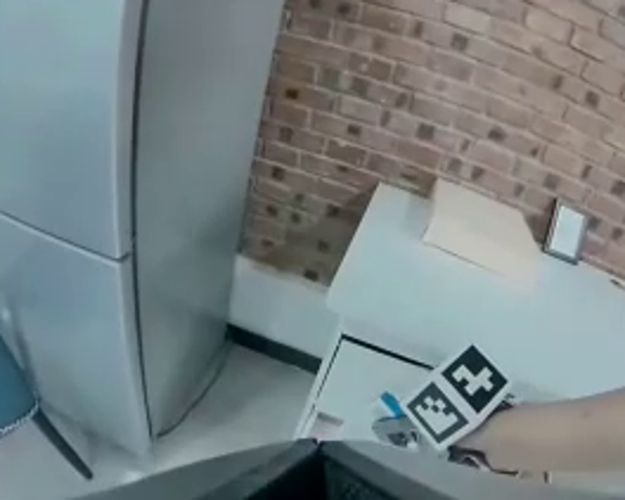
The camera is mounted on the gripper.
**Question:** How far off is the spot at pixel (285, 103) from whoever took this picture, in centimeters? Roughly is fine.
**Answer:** Estimated at 95 cm.

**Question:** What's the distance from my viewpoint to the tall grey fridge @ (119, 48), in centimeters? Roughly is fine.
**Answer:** The depth is 37 cm.

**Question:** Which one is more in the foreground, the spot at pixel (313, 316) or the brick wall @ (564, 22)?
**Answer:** I'd say the brick wall @ (564, 22).

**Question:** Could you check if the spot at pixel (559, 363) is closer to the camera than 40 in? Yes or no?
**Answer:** Yes

